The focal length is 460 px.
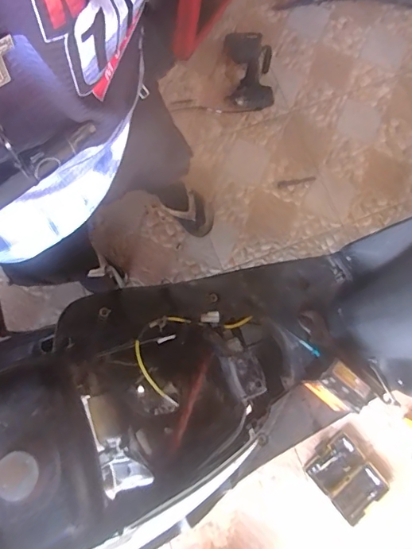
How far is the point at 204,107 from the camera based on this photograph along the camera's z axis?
1437 millimetres

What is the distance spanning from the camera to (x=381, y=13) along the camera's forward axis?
160.1 cm

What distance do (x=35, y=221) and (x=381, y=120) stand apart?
125.4 centimetres

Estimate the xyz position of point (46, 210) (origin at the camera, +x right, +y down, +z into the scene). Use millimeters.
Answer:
(-210, -84, 590)

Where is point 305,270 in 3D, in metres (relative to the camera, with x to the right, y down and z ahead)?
(0.247, -0.015, 1.180)

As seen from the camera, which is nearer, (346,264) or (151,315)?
(151,315)

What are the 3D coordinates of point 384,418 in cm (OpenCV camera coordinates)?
(49.4, 39.3, 136.1)

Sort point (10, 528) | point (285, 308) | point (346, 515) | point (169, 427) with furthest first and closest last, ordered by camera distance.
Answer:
1. point (346, 515)
2. point (285, 308)
3. point (169, 427)
4. point (10, 528)

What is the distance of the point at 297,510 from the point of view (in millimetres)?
1332

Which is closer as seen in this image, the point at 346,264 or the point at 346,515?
the point at 346,264

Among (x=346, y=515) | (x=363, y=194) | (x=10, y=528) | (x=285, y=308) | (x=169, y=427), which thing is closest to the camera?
(x=10, y=528)

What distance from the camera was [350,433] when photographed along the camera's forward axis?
135.3 centimetres

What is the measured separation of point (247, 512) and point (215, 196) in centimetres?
88.0

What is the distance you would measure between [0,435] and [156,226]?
0.858m

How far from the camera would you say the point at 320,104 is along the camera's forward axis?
1475mm

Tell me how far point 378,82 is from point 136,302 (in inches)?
43.51

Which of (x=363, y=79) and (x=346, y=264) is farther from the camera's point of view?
(x=363, y=79)

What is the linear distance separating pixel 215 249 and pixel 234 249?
0.056 meters

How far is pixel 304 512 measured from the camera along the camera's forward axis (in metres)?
1.332

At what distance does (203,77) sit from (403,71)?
2.183 feet

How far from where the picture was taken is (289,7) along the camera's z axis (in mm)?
1450

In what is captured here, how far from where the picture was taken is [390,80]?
147.0 cm

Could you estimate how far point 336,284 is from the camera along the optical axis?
117.6 centimetres
